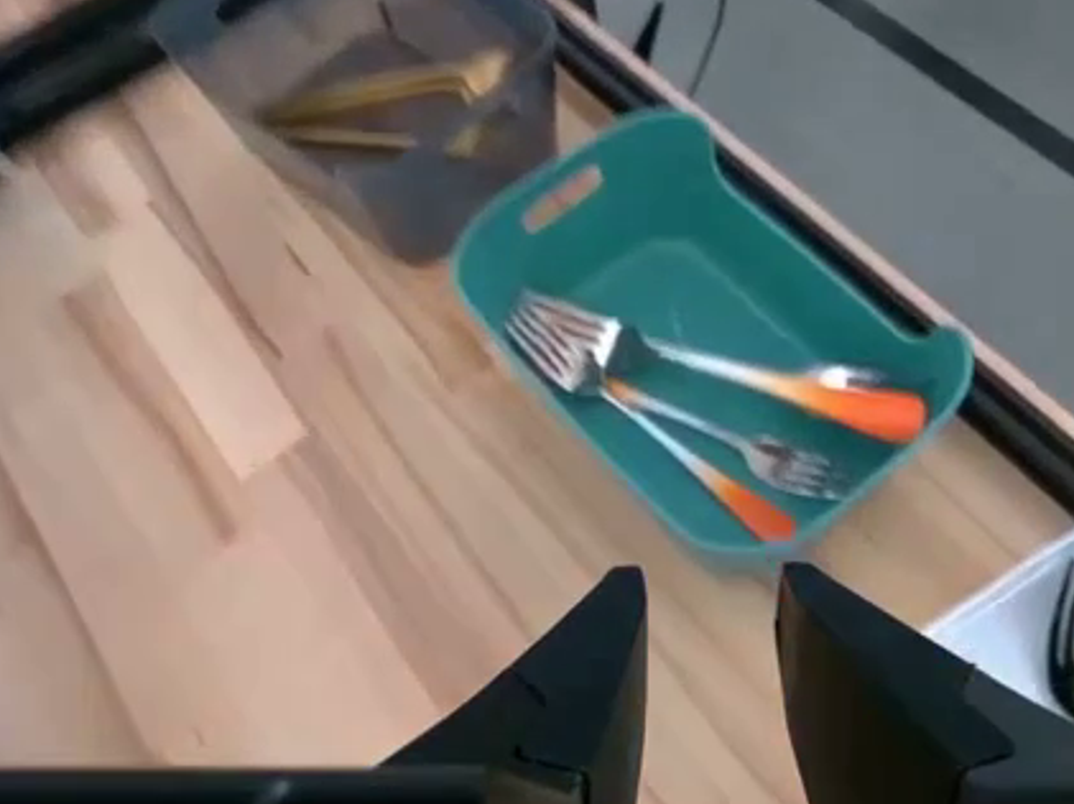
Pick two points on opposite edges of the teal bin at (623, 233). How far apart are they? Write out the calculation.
Physical size ~ 13.8 cm
Edge pixels: (590, 440), (792, 238)
Apparent size = sqrt((792 - 590)**2 + (440 - 238)**2) = 286 px
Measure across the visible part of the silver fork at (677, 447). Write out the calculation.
Physical size ~ 17.3 cm
Edge pixels: (507, 320), (791, 532)
Apparent size = sqrt((791 - 507)**2 + (532 - 320)**2) = 354 px
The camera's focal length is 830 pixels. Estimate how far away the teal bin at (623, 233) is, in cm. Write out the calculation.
Depth = focal length * physical size / apparent size = 830 * 13.8 / 286 = 40.0 cm
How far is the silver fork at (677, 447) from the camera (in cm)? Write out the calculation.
Depth = focal length * physical size / apparent size = 830 * 17.3 / 354 = 40.6 cm
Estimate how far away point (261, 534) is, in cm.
40.2
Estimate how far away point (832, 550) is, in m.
0.380
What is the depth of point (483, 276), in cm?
38.3
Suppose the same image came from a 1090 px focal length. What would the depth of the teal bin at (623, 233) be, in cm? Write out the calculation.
Depth = focal length * physical size / apparent size = 1090 * 13.8 / 286 = 52.6 cm
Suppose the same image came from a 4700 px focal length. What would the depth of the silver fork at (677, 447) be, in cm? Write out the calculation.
Depth = focal length * physical size / apparent size = 4700 * 17.3 / 354 = 229.7 cm
